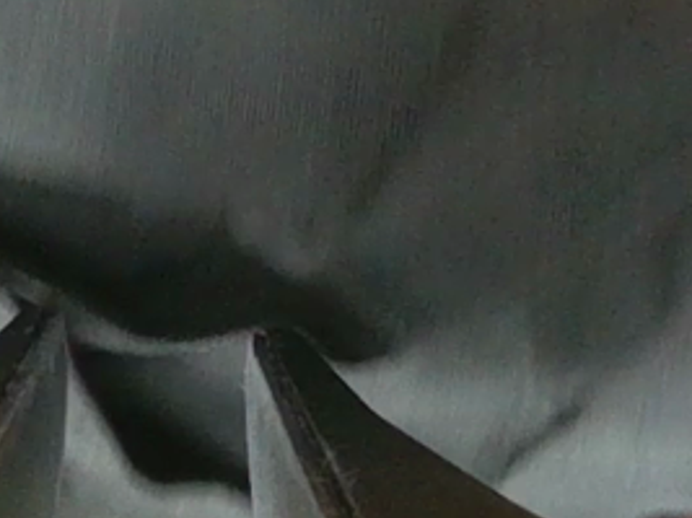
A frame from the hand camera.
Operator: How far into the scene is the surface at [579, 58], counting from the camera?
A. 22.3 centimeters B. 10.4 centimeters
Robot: B
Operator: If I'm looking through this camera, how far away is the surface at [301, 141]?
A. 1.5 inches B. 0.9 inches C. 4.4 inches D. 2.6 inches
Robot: C
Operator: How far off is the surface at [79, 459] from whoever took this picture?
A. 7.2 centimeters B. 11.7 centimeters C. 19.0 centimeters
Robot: C
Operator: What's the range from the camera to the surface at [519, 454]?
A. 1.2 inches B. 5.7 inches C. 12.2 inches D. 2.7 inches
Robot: B
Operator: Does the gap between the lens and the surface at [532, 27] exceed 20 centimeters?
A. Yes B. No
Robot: B
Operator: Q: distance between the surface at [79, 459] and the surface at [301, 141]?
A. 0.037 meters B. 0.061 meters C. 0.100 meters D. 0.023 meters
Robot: C
